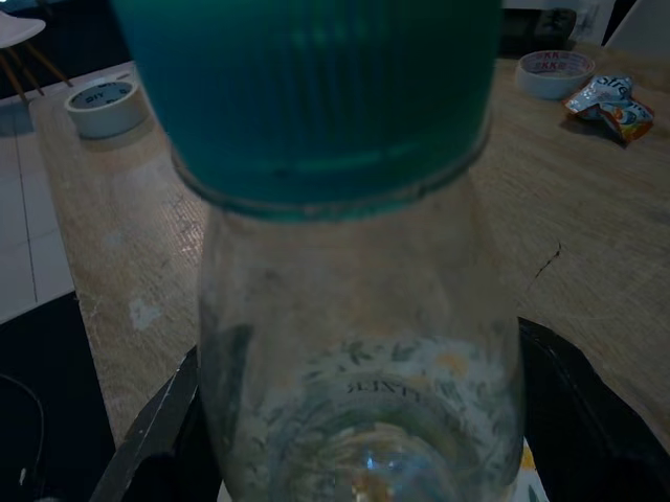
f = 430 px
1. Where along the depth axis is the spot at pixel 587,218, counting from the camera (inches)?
~13.0 in
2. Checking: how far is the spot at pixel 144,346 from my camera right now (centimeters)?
~28.5 cm
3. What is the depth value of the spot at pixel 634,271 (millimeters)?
~285 mm
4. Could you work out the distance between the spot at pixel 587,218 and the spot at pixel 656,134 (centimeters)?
~16.4 cm
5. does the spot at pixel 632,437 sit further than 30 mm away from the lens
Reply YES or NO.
YES
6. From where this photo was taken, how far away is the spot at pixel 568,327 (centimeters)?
~25.8 cm
